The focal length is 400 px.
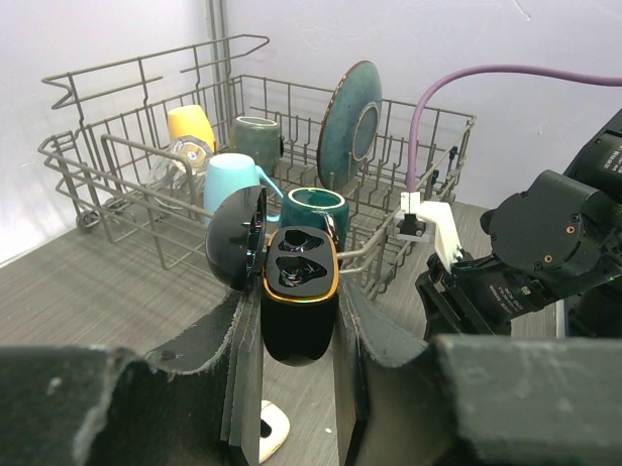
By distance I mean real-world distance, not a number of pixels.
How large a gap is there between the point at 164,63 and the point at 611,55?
73.6 centimetres

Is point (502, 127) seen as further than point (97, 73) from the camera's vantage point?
Yes

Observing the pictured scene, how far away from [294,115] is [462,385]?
873mm

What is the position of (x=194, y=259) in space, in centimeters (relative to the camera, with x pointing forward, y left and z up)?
(57.7, 17.0, -3.9)

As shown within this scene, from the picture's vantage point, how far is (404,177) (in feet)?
2.576

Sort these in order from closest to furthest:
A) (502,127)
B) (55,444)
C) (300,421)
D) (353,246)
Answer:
(55,444) → (300,421) → (353,246) → (502,127)

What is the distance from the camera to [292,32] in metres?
0.794

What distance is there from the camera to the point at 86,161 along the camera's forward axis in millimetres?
587

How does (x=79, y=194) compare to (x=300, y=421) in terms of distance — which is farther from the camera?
(x=79, y=194)

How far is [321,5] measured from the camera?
74.3 cm

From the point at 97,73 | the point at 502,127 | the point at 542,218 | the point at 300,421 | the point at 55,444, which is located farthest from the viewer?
the point at 502,127

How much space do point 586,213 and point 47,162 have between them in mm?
615

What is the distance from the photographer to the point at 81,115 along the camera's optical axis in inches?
22.00

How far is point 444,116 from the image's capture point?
0.716m

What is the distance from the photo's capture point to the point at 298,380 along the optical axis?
41.0cm

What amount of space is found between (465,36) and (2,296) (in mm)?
782

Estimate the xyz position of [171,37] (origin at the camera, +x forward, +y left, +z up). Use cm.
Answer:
(74.7, 26.7, 37.2)

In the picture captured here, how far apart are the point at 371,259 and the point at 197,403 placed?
31.8cm

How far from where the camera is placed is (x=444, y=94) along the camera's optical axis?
0.700 metres

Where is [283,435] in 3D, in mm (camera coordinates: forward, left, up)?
(346, 24, -177)

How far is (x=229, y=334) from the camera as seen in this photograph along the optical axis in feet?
0.285

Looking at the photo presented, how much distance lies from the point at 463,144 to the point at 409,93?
153 mm

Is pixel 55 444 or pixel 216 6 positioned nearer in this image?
pixel 55 444
